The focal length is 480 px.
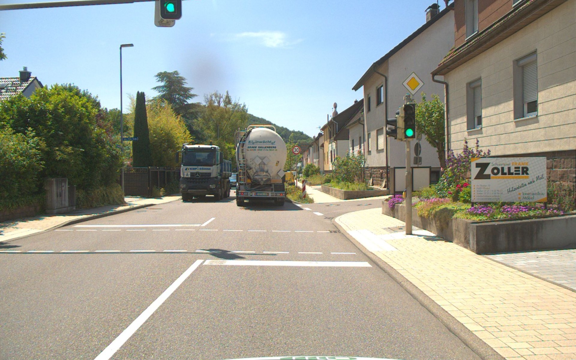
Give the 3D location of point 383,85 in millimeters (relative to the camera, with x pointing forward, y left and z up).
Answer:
(29606, -5555, 5347)

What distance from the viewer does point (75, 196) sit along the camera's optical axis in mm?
19595

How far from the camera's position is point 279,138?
2329 cm

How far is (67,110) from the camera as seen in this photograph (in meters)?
19.3

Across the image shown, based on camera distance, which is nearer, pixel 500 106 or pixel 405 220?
pixel 500 106

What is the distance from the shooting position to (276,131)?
23.6 m

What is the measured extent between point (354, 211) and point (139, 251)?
36.4 feet

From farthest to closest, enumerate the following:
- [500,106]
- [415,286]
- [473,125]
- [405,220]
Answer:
[473,125]
[405,220]
[500,106]
[415,286]

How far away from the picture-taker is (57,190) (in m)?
18.0

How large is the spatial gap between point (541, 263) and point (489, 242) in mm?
1428

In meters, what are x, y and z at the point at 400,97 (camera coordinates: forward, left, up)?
(28.20, -6.29, 4.40)

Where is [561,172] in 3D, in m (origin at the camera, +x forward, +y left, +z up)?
(10.99, -6.09, 0.11)

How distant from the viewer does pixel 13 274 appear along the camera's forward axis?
7.70 metres

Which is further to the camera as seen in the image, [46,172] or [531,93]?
[46,172]

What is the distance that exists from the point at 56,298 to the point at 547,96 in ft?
35.8

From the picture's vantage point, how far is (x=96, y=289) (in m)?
6.52

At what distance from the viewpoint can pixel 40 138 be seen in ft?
60.5

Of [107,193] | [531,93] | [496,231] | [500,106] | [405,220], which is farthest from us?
[107,193]

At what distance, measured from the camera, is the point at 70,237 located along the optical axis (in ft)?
41.3

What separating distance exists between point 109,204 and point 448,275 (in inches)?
789

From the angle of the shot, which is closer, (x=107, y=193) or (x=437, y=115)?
(x=437, y=115)

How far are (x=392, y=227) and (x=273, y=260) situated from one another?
5761 mm

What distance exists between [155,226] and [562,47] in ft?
38.6
